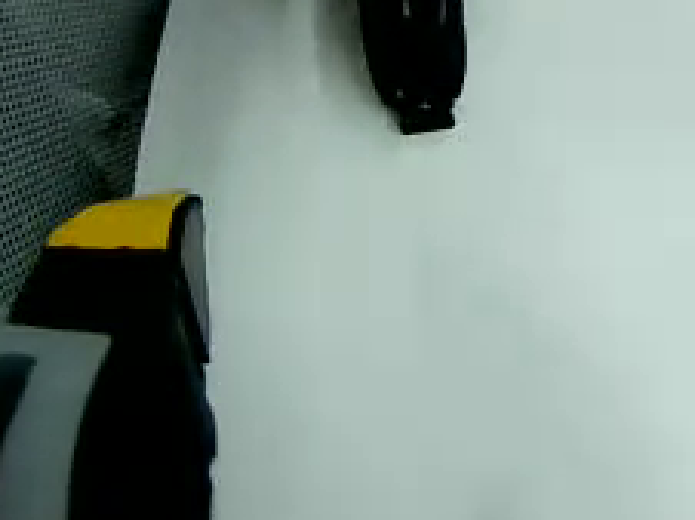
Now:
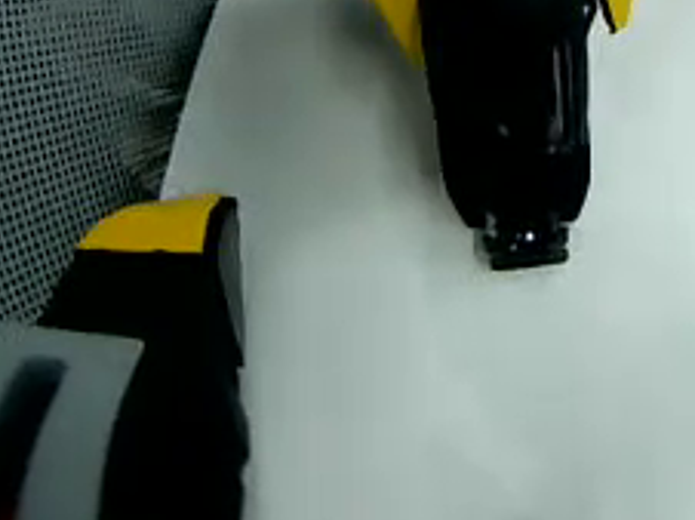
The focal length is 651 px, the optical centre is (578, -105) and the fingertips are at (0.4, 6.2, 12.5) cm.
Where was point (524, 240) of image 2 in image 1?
[423, 109]
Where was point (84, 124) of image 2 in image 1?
[53, 107]
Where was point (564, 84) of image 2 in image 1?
out of view
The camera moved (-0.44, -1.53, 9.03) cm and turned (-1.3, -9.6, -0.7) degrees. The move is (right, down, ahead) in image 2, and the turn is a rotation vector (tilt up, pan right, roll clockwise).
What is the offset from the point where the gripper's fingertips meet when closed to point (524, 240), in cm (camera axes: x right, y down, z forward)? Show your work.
In image 1: (423, 109)
Lens distortion: too large to triangulate
Depth by eye: about 17.0 cm
Right of the camera: about -1.6 cm
Down from the camera: about 10.0 cm
From the fingertips = (right, down, depth) - fingertips = (-1.6, 10.0, 17.0) - (0.4, 6.2, 12.5) = (-2.0, 3.8, 4.5) cm
If I closed now, would that point be between the fingertips? no
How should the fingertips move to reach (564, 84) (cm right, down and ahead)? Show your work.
In image 1: out of view, so can't triangulate
Depth by eye: about 16.6 cm
Right of the camera: about -0.4 cm
Down from the camera: about 5.0 cm
From the fingertips = (right, down, depth) - fingertips = (-0.4, 5.0, 16.6) - (0.4, 6.2, 12.5) = (-0.8, -1.2, 4.1) cm
If I closed now, would that point be between the fingertips? no
